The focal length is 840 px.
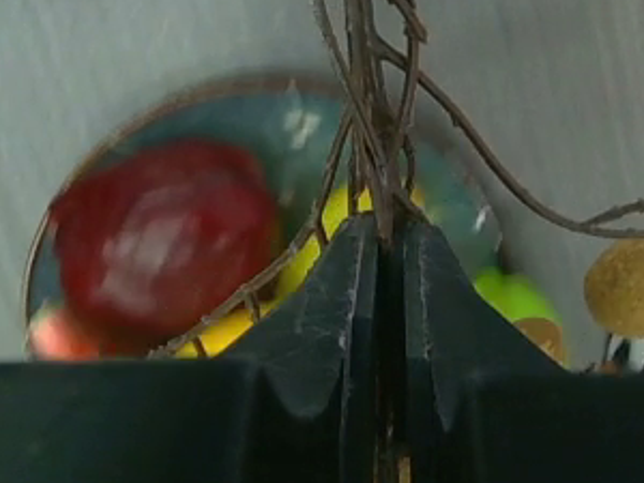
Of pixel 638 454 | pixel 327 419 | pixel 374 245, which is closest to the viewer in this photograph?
pixel 638 454

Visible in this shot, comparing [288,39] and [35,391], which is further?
[288,39]

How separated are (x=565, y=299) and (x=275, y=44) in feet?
0.611

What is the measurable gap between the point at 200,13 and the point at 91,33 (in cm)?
4.7

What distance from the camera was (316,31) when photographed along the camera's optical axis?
365mm

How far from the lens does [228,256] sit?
1.047ft

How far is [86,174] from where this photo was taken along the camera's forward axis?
0.335 m

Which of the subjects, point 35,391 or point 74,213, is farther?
point 74,213

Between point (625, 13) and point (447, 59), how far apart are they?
86 mm

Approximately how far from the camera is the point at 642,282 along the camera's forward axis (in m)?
0.172

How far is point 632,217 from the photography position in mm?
396

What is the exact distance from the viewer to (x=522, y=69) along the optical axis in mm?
373

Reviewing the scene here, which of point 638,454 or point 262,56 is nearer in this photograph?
point 638,454

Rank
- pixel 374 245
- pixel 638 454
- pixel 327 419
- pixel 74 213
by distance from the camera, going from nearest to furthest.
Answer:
1. pixel 638 454
2. pixel 327 419
3. pixel 374 245
4. pixel 74 213

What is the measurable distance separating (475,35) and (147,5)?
14.4 cm

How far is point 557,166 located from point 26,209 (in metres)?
0.242

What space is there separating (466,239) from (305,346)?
11.30 inches

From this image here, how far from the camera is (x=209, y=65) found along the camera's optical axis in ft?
1.211

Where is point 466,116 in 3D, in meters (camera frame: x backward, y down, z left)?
(-0.378, -0.057, -0.066)

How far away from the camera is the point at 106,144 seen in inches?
14.03

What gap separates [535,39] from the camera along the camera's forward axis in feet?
1.209

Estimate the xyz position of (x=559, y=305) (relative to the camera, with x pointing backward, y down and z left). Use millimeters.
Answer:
(-411, 32, -117)

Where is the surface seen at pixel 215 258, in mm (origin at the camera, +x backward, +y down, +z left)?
(-318, 6, 38)
